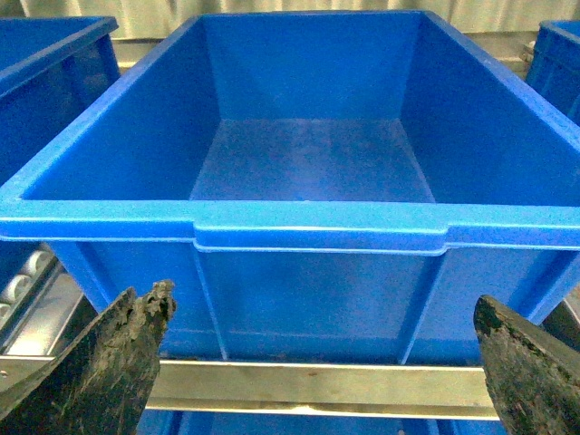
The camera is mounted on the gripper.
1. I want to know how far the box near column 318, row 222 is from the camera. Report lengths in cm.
16.4 cm
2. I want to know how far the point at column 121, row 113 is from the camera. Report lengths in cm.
28.8 cm
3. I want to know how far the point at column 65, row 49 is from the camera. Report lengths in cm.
45.3 cm
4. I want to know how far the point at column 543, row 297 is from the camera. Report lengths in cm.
20.5 cm
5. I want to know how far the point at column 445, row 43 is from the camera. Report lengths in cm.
43.2 cm
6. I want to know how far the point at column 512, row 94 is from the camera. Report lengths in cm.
27.9 cm
